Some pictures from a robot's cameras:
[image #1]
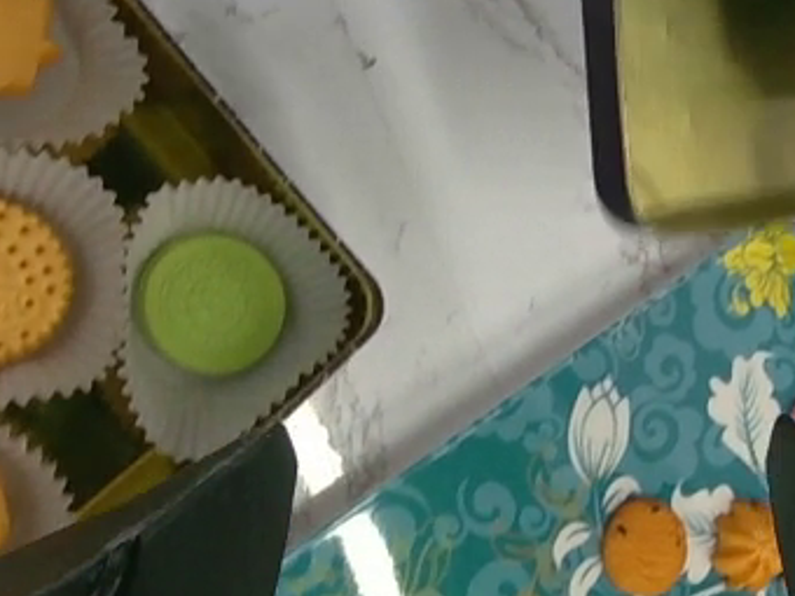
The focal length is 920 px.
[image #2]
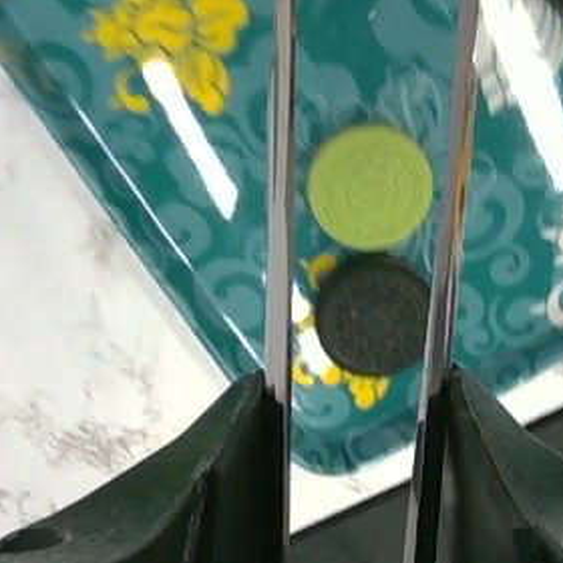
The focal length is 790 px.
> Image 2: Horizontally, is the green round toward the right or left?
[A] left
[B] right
[B]
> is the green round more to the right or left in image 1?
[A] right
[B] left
[B]
